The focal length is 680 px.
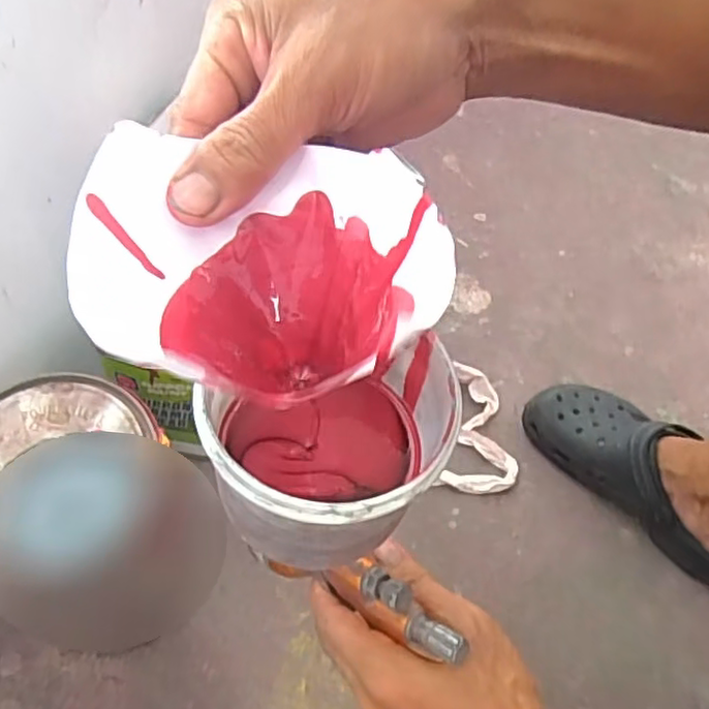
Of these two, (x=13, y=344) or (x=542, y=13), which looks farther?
(x=13, y=344)

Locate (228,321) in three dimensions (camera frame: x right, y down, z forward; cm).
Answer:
(-4.6, -1.2, 24.6)

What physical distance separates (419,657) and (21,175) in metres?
0.451

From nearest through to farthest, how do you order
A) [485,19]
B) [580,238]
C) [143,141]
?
[143,141], [485,19], [580,238]

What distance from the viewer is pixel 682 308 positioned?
2.965ft

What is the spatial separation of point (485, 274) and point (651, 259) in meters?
0.239

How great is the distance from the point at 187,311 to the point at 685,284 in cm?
85.3

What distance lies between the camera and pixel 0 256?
518 mm

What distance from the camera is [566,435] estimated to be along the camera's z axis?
28.55 inches

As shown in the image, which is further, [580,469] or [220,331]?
[580,469]

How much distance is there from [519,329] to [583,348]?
3.17 inches

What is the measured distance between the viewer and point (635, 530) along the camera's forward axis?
71.8cm

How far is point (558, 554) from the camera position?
2.272 ft

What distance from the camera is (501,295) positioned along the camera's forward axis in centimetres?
88.7

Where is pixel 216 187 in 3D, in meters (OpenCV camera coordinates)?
(-0.048, -0.058, 0.233)

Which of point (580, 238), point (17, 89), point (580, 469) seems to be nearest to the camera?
point (17, 89)

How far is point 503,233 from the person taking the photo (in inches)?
37.23

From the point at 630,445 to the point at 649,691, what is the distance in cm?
22.3

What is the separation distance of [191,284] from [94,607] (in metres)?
0.497

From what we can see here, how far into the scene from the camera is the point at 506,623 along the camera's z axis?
631 mm

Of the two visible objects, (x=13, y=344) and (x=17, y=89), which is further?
(x=13, y=344)

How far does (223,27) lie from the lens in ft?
0.788

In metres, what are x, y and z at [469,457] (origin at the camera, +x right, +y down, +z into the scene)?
(0.123, 0.111, 0.741)
